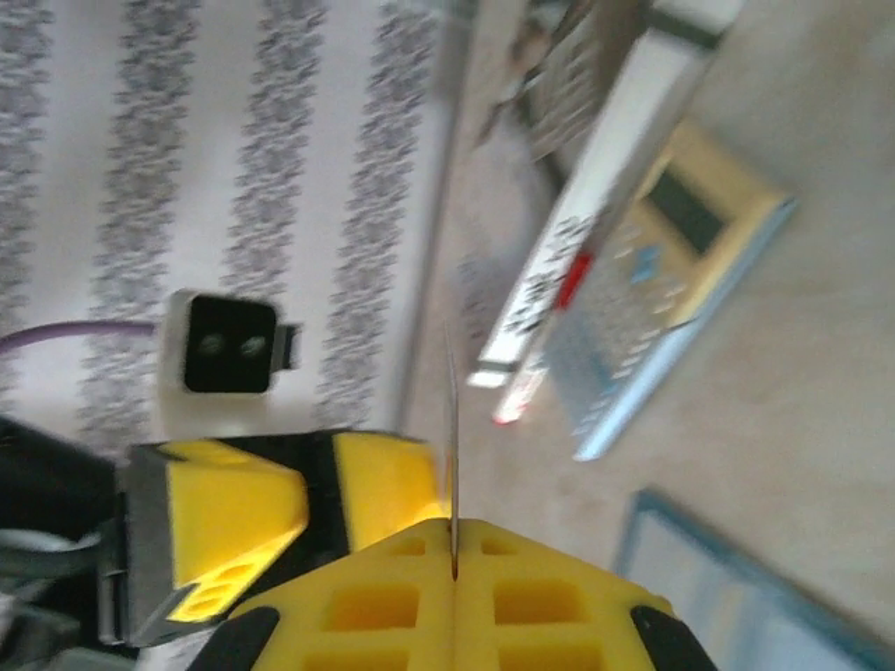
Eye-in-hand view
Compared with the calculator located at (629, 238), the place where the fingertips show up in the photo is lower.
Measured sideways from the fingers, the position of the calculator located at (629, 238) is 9cm to the right.
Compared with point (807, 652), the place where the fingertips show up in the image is higher.
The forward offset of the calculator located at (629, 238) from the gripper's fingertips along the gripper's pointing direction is 21cm.
